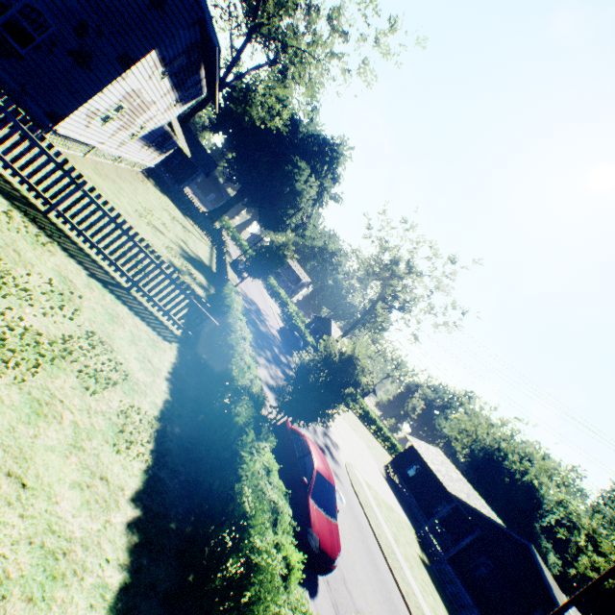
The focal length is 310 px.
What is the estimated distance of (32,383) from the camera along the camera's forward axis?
5293 millimetres

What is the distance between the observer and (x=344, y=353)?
37.4 ft

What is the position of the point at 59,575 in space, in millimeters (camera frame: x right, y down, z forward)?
(-3140, 3383, 3887)

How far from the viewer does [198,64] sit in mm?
15812

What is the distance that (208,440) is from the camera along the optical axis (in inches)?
305

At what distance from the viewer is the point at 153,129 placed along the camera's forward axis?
20.0m

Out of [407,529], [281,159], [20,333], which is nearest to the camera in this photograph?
[20,333]

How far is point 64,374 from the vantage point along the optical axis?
19.7ft

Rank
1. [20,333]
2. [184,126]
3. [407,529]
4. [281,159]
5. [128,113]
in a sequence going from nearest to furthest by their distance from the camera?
[20,333] → [128,113] → [407,529] → [184,126] → [281,159]

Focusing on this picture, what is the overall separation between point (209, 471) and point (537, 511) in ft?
207

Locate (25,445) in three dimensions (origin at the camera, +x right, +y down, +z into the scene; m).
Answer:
(-4.18, 2.04, 4.55)

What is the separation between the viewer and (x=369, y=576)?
39.6ft

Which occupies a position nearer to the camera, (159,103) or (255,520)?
(255,520)

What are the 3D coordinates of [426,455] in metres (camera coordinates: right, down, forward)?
(13.52, 16.80, 35.03)

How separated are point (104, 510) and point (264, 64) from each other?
43.6 metres

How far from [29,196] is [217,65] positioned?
960 centimetres

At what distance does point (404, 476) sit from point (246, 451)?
3463 centimetres

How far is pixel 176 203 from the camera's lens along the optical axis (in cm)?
3484

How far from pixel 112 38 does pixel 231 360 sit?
12.7 metres

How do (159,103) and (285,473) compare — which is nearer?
(285,473)

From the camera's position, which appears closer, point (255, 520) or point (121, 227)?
point (255, 520)

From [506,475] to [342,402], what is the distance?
5521 centimetres

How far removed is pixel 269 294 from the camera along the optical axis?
6119 centimetres
